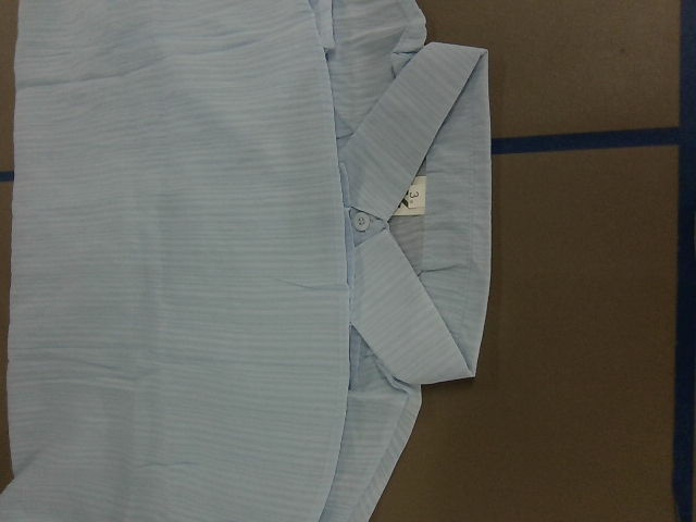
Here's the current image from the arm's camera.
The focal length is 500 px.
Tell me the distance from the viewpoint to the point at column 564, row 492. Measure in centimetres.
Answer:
approx. 28.7 centimetres
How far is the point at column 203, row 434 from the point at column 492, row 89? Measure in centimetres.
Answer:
approx. 31.3 centimetres
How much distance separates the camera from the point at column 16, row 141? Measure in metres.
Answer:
approx. 0.462 metres
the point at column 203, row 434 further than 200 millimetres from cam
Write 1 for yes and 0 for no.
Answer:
1
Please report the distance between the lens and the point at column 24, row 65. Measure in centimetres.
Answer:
approx. 46.6 centimetres
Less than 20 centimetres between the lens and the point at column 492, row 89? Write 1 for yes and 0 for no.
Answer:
0
